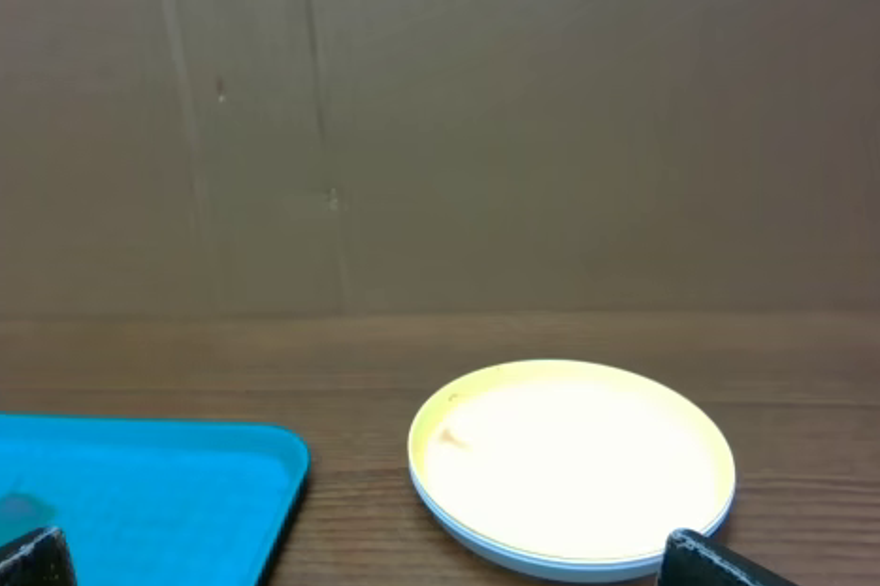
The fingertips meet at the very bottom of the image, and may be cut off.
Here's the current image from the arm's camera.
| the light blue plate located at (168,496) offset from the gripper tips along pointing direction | 25.0 cm |
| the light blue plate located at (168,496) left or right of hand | left |
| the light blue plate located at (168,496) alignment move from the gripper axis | left: 12.9 cm, then down: 19.2 cm |
